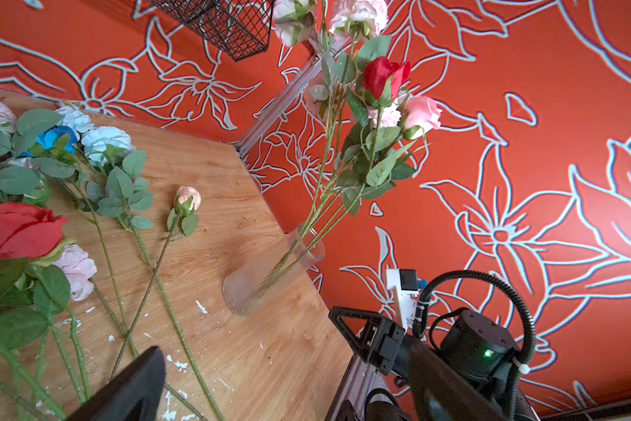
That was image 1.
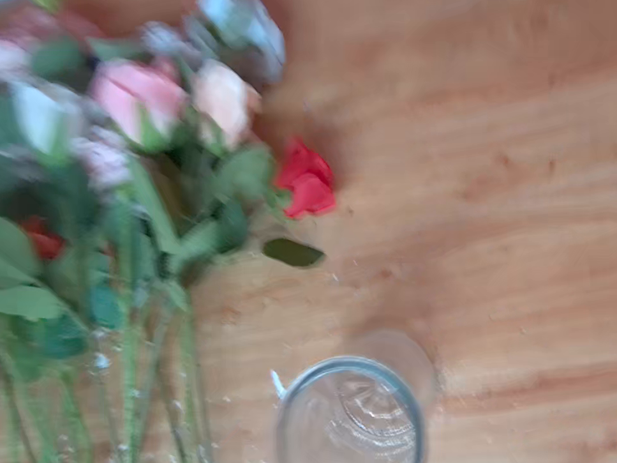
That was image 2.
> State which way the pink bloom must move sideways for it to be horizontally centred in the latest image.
Right.
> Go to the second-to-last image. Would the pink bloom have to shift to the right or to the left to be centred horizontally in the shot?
Left.
